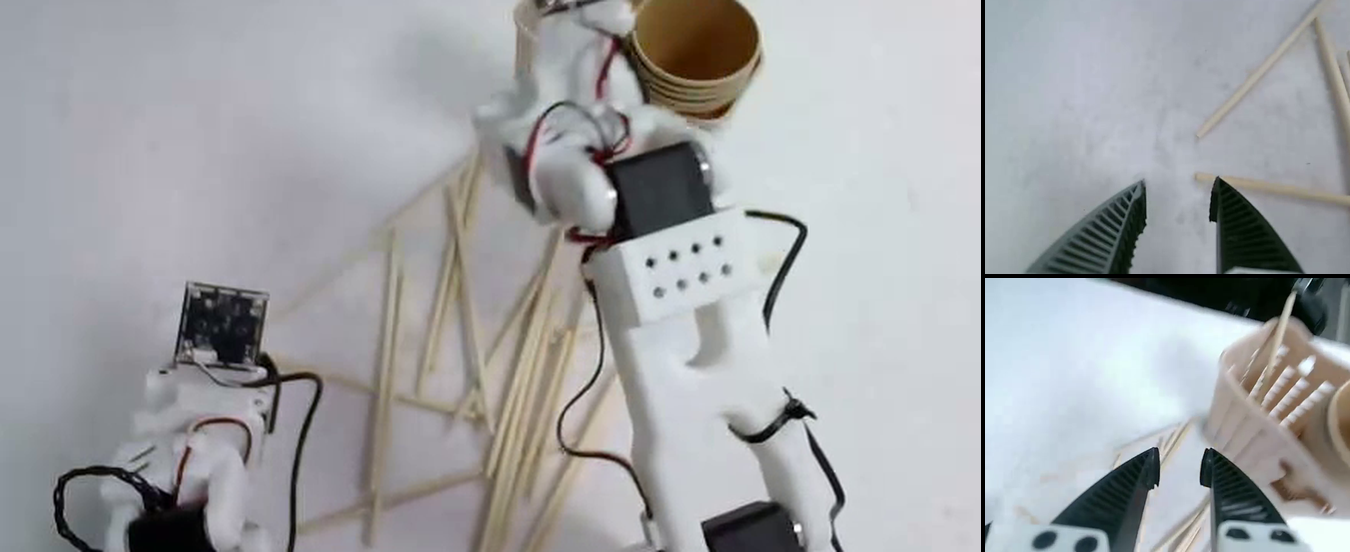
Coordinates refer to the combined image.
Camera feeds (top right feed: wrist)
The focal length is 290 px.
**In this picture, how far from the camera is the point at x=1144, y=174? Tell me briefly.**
The point at x=1144, y=174 is at a depth of 17.2 centimetres.

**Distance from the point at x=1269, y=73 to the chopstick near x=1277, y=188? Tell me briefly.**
The 3D distance between the chopstick near x=1277, y=188 and the point at x=1269, y=73 comes to 6.7 centimetres.

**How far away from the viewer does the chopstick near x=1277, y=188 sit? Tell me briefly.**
The z-distance from the camera to the chopstick near x=1277, y=188 is 15.9 centimetres.

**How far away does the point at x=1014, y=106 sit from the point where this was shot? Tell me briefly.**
The estimated depth of the point at x=1014, y=106 from the camera is 20.1 centimetres.

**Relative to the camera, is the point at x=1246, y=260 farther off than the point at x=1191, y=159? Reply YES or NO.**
NO

